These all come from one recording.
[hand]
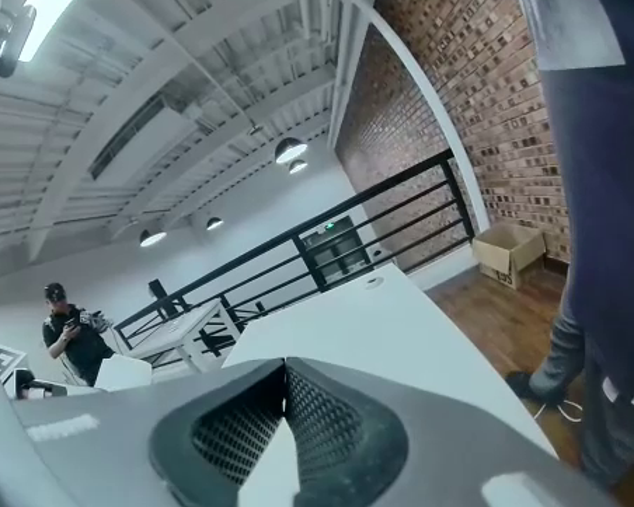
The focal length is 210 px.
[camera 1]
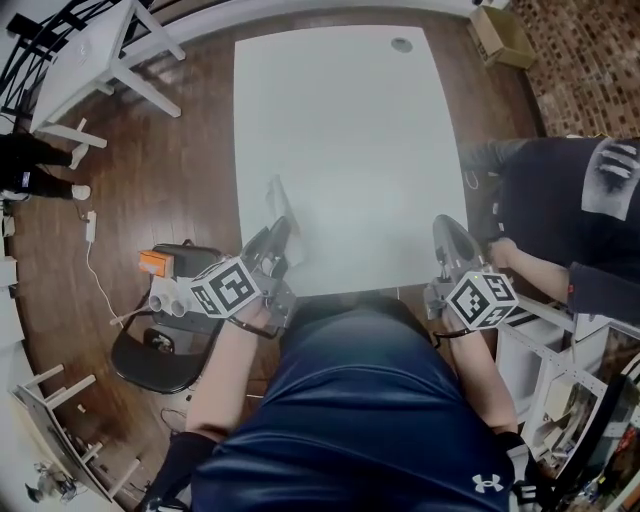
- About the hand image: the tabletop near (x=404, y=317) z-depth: 0.41 m
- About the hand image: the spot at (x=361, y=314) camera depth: 0.50 m
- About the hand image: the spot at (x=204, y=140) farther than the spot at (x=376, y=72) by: 0.84 m
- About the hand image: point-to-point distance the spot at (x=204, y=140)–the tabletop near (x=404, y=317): 3.26 m
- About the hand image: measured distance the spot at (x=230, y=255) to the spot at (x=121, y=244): 2.21 m
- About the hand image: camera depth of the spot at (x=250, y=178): 4.29 m
